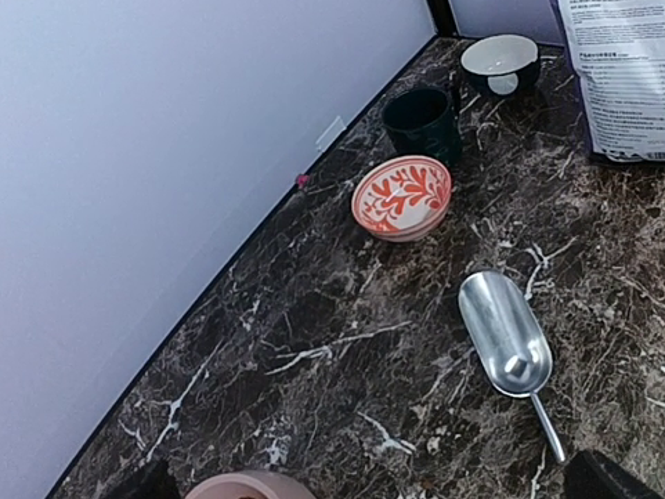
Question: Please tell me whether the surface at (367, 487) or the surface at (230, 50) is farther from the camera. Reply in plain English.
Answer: The surface at (230, 50) is further.

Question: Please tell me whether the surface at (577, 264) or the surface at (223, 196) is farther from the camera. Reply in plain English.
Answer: The surface at (223, 196) is further.

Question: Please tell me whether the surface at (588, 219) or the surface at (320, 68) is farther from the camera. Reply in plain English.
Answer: The surface at (320, 68) is further.

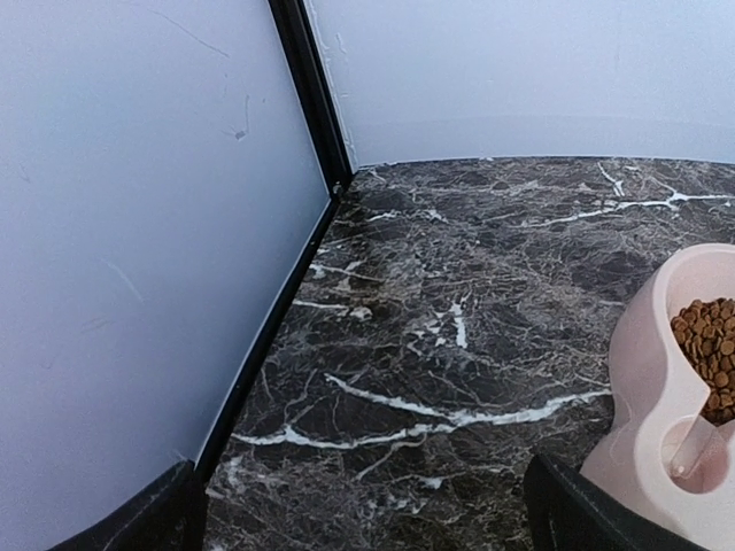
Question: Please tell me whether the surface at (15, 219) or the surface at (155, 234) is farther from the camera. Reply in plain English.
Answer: The surface at (155, 234) is further.

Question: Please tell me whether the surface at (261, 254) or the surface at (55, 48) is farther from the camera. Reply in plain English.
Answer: The surface at (261, 254) is further.

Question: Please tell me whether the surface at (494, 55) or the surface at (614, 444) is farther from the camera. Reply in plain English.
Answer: The surface at (494, 55) is further.

